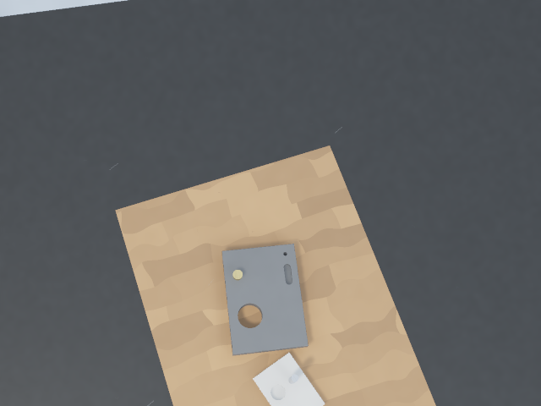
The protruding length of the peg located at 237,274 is 7mm.
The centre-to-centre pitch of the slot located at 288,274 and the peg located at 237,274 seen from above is 67mm.
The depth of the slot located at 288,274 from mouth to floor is 5mm.
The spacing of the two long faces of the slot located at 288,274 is 9mm.
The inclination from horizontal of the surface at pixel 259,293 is 0°.
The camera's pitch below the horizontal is 71°.
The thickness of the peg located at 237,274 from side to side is 13mm.
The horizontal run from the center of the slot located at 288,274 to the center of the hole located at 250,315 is 74mm.
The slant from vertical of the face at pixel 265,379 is 90°.
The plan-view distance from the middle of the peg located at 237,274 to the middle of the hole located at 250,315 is 55mm.
